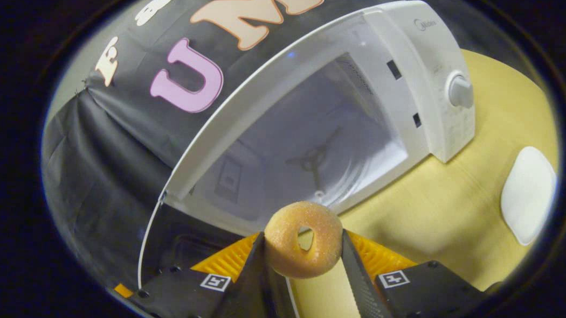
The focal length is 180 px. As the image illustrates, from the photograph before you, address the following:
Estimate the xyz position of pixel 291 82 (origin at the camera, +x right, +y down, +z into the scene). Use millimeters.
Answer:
(5, -72, 131)

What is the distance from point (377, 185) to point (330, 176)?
7.9cm

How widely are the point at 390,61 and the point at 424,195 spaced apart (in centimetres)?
20.8

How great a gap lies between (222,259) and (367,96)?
23.0 cm

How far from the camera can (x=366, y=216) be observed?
236 millimetres

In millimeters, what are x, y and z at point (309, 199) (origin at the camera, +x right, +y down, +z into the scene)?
(43, 76, 275)

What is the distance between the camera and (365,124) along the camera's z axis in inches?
11.15

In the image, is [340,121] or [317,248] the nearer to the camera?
[317,248]

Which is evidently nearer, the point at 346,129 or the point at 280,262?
the point at 280,262

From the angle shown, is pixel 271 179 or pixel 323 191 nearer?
pixel 323 191

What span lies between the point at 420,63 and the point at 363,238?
17.3 cm

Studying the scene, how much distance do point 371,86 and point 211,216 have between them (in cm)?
28.2

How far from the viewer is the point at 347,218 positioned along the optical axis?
10.18 inches

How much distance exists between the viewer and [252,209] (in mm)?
310

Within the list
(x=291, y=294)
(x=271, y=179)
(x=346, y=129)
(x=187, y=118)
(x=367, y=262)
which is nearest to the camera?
(x=367, y=262)

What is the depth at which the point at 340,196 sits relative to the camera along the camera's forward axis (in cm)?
24.0

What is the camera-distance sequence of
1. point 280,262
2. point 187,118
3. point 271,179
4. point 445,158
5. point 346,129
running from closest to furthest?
point 280,262
point 445,158
point 346,129
point 271,179
point 187,118

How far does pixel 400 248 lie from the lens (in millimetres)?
163

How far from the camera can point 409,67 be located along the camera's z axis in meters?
0.10

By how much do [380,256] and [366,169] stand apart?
0.18 m

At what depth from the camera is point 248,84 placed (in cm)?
12.9

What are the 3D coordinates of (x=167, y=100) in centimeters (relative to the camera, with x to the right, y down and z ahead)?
(-48.2, -27.3, 55.2)

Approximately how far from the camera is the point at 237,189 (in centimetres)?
34.1
